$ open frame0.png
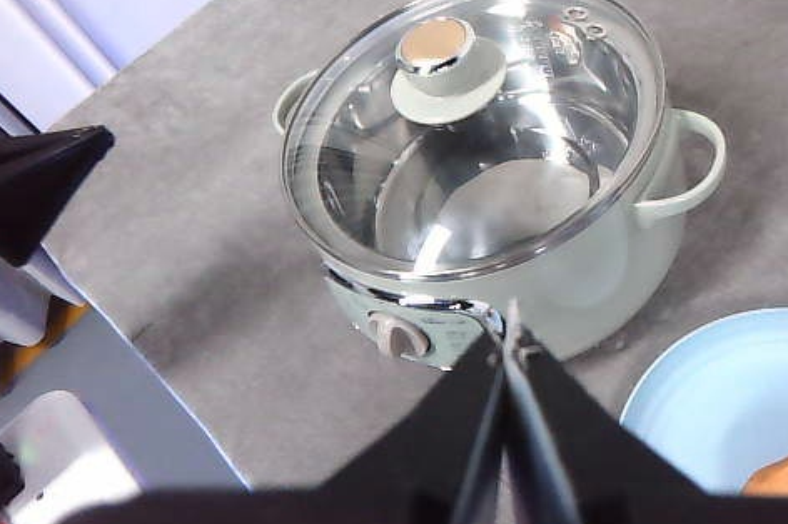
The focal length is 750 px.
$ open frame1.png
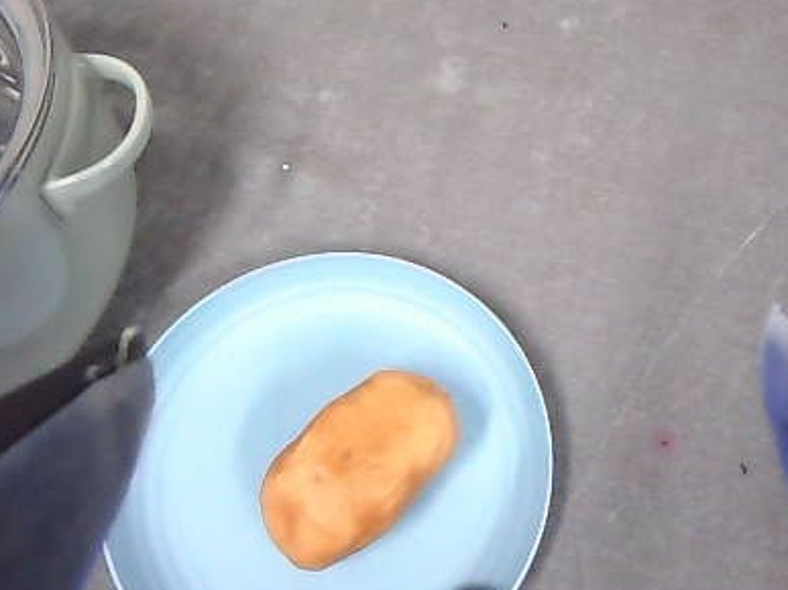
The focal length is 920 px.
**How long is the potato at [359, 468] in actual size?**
It's 93 mm long.

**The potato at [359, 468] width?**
54 mm or so.

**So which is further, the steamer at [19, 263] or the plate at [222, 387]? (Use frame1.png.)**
The plate is more distant.

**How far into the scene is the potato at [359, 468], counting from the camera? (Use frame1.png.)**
Approximately 374 mm.

